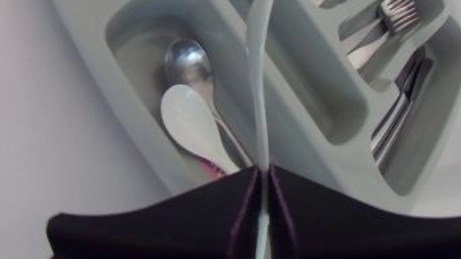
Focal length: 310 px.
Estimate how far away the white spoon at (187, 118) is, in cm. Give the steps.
Real size ≈ 4.5 cm
Edges: (171, 86), (210, 163)
Size in the image = √((210 - 171)² + (163 - 86)²) = 86 px
Depth = focal length × real size / size in the image = 310 × 4.5 / 86 = 16.2 cm
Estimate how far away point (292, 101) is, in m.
0.154
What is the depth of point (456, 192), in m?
0.303
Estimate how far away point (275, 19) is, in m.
0.188
